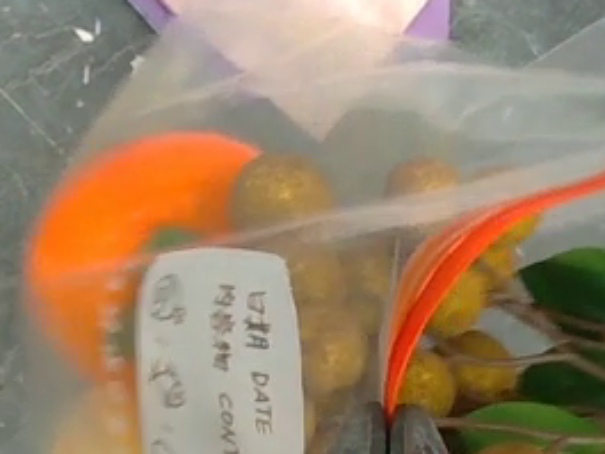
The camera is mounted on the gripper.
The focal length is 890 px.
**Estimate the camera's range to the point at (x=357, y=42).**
I'd say 16.7 inches.

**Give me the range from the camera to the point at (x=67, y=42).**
Depth: 15.5 inches.

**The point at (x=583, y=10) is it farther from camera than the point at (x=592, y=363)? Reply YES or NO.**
YES

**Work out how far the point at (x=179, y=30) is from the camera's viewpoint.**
Roughly 16.0 inches.

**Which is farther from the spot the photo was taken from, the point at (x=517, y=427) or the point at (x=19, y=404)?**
The point at (x=19, y=404) is farther.

